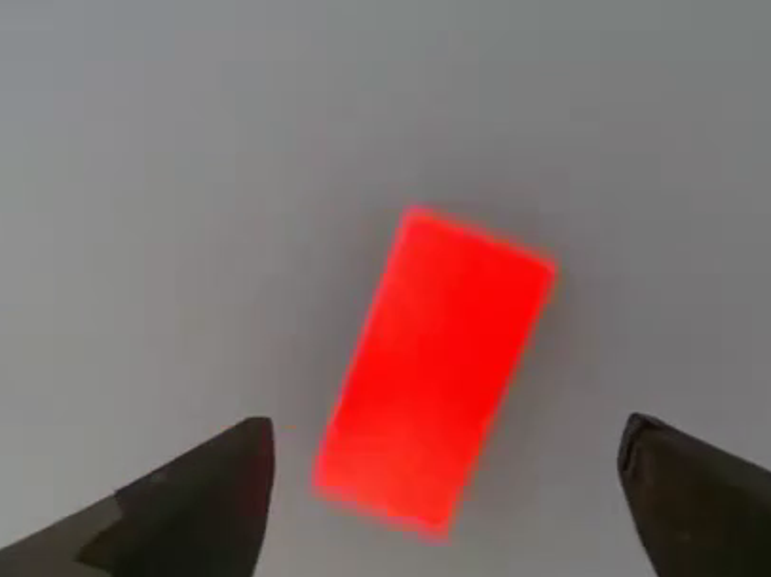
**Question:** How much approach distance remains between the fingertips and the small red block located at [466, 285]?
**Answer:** 12 mm

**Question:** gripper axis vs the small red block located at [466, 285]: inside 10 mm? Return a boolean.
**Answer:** false

